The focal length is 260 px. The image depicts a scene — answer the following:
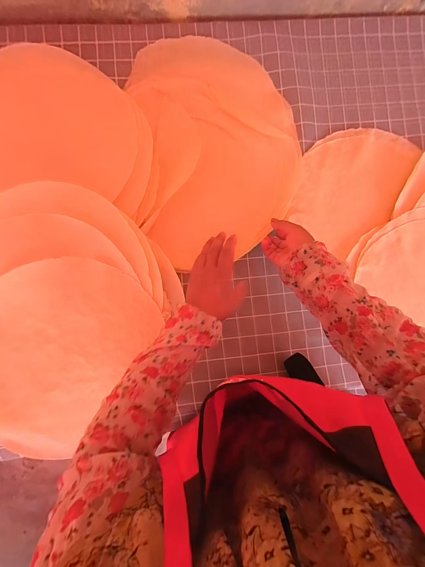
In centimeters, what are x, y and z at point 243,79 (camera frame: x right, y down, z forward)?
(6.5, -42.7, 54.3)

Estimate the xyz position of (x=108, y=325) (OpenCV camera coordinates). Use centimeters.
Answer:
(-20.0, 8.1, 49.7)

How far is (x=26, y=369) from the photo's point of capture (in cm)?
47.6

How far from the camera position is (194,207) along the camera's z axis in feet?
1.696

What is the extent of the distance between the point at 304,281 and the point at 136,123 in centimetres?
43.9

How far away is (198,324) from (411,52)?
78.7 cm

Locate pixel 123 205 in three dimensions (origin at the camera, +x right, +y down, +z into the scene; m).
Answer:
(-0.168, -0.147, 0.489)

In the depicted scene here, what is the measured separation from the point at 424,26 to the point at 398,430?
34.73 inches

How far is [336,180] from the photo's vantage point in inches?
21.95

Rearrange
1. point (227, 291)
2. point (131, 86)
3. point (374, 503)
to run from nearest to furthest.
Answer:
point (374, 503) < point (227, 291) < point (131, 86)

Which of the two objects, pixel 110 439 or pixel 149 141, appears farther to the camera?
pixel 149 141

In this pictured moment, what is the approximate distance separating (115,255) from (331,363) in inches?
18.96

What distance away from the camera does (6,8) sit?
52.3 centimetres

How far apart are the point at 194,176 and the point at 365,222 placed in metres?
0.369

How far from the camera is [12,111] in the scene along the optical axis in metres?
0.494

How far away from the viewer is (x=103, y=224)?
47.8cm

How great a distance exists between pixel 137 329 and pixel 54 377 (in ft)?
0.560

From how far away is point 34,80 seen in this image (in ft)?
1.644

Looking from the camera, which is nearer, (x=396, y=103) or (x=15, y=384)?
(x=15, y=384)

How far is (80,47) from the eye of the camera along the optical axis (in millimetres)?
533

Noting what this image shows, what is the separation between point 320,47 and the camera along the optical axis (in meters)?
0.577

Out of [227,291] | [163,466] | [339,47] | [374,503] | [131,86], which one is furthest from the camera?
[339,47]

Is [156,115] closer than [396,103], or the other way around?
[156,115]
